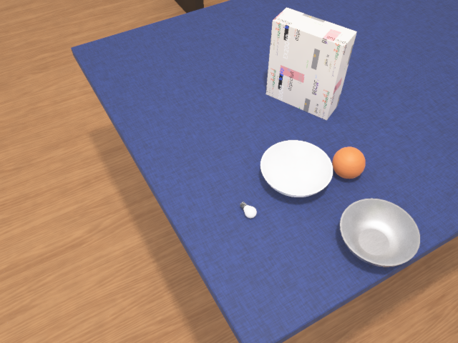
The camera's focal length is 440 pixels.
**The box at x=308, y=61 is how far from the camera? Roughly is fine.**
97cm

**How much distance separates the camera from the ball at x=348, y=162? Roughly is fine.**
89cm

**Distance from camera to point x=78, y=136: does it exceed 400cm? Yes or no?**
No

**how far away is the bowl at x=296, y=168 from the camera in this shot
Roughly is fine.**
95cm

